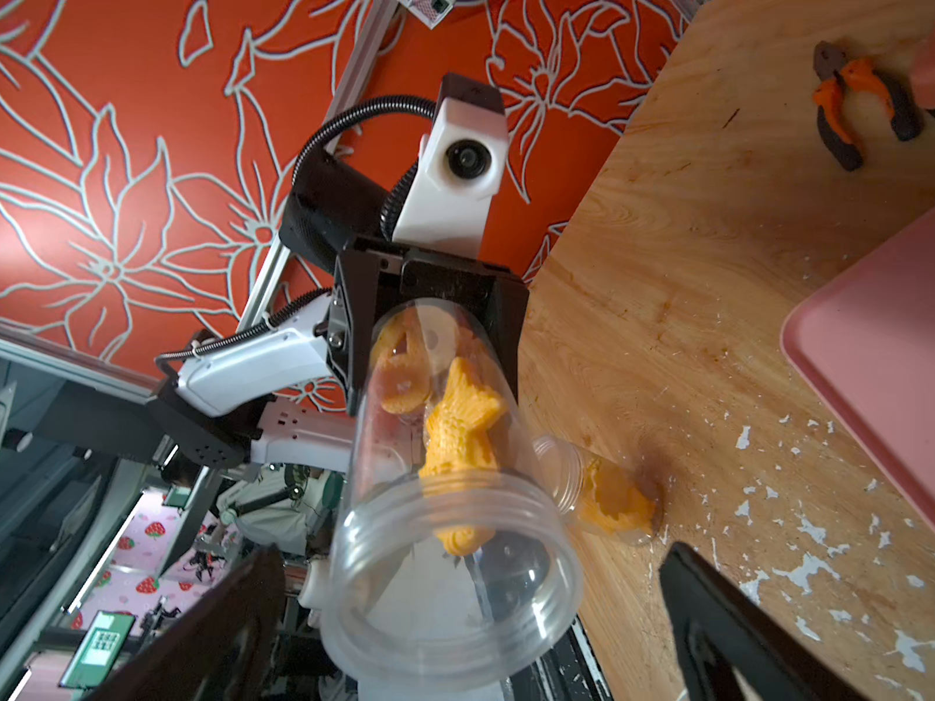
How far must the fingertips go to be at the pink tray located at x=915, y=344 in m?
About 0.339 metres.
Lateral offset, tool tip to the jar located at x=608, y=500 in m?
Right by 0.115 metres.
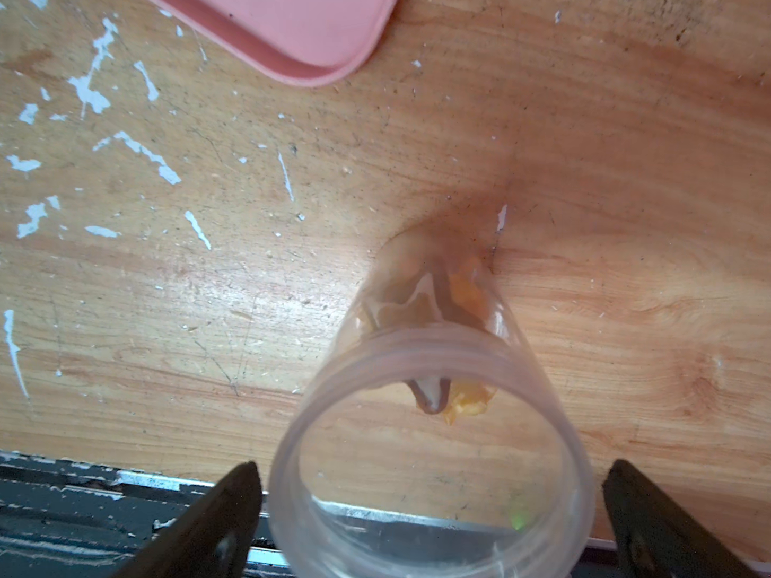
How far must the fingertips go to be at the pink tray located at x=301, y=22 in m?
About 0.168 metres.
